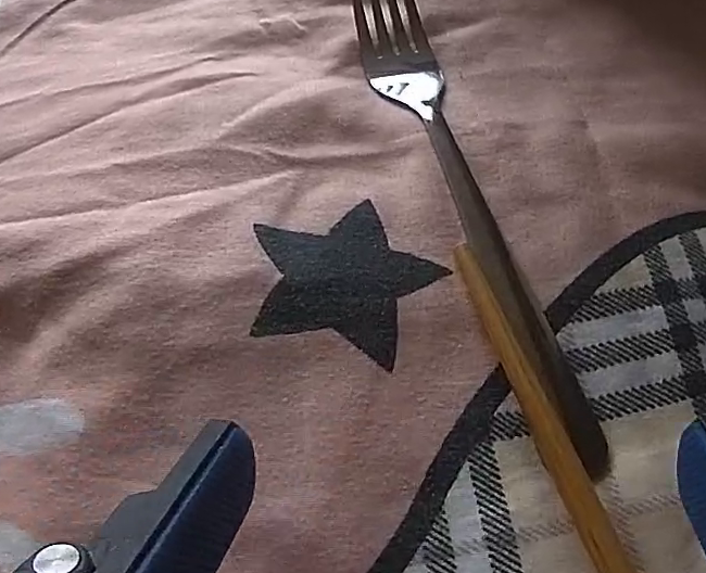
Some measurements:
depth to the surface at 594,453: 5.2 in.
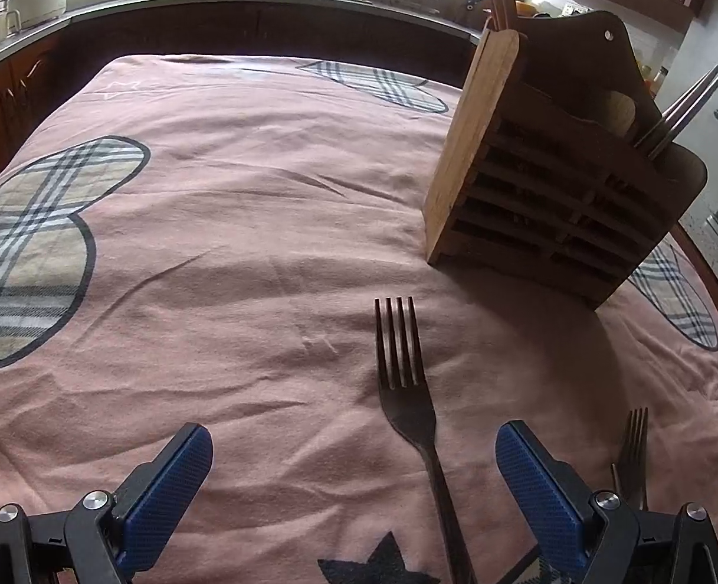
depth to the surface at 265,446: 4.8 in.
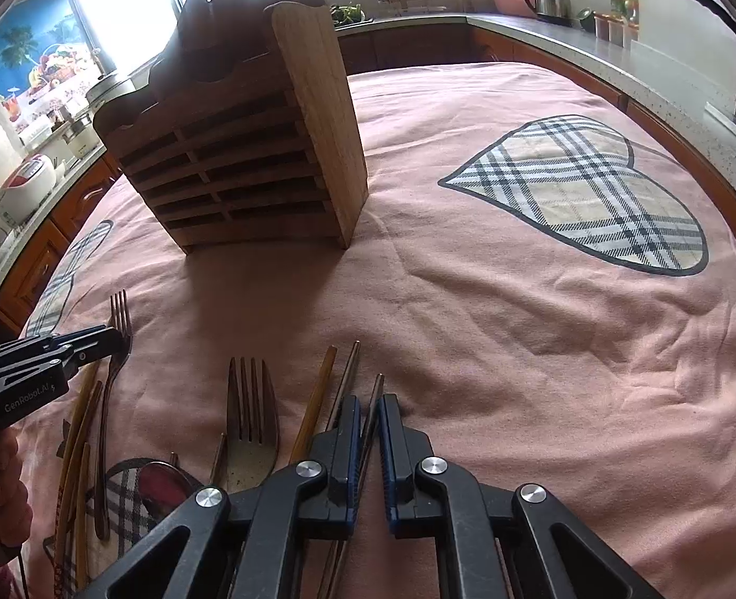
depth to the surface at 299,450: 4.6 in.
